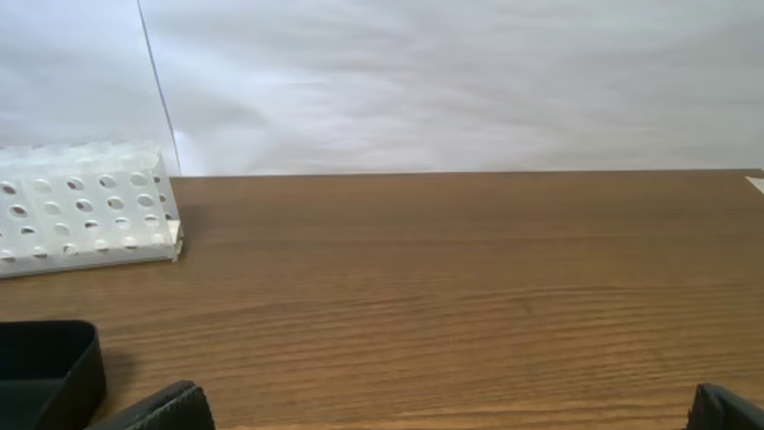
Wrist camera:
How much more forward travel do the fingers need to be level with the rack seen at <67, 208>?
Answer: ~0.263 meters
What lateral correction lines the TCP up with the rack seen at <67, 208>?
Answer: 0.326 meters left
